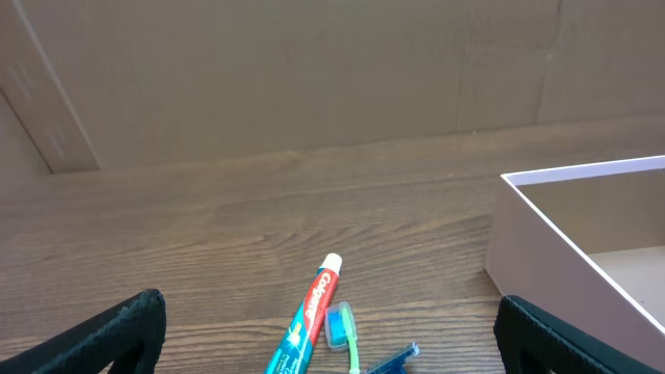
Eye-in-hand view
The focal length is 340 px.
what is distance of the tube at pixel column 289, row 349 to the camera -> 10.0 inches
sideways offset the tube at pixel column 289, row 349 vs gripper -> 1.3 inches to the left
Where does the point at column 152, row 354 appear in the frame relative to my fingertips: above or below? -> below
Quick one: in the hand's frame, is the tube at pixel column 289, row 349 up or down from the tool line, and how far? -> 5.8 inches down
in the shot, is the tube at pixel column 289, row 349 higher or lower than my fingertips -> lower
